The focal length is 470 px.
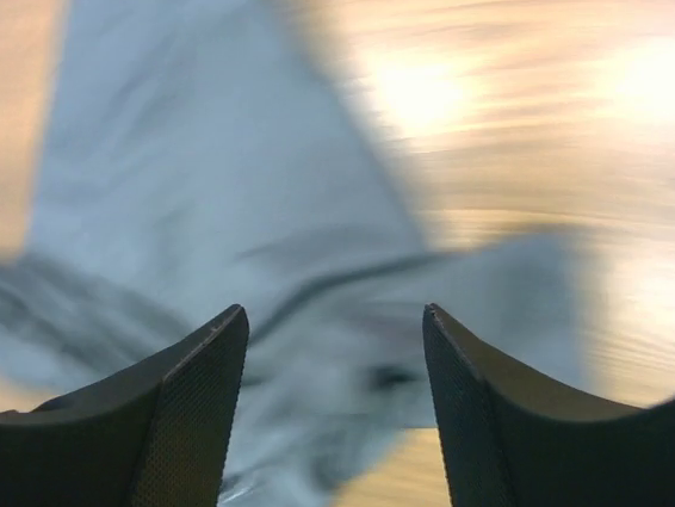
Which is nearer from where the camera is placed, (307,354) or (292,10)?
(292,10)

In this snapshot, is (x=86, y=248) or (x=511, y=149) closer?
(x=511, y=149)

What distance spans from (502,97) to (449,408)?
0.533 feet

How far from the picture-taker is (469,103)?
8.81 inches

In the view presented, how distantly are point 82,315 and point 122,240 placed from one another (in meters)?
0.084

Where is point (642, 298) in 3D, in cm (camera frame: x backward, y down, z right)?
(-21.3, 2.1, 14.3)

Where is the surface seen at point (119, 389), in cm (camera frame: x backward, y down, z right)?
(-8.4, 2.4, -3.9)

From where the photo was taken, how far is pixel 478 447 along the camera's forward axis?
8.3 centimetres

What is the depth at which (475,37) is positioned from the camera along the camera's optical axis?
216mm

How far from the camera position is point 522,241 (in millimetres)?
229

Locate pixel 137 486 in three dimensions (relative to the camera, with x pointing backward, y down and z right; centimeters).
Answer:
(-7.5, 3.7, -3.2)

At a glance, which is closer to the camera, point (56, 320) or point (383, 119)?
point (383, 119)

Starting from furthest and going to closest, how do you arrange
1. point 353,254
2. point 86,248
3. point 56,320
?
point 56,320, point 86,248, point 353,254

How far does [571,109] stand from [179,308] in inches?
10.67

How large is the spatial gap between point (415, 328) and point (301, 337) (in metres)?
0.075

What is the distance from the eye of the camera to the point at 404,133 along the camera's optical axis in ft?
0.785

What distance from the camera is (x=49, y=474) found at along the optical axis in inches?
2.16

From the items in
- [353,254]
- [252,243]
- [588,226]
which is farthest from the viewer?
[252,243]

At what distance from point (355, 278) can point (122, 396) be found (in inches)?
7.73

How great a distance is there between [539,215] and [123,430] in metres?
0.205

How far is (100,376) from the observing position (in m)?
0.381

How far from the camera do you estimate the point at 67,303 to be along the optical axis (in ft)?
1.248

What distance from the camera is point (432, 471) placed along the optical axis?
11.03 inches
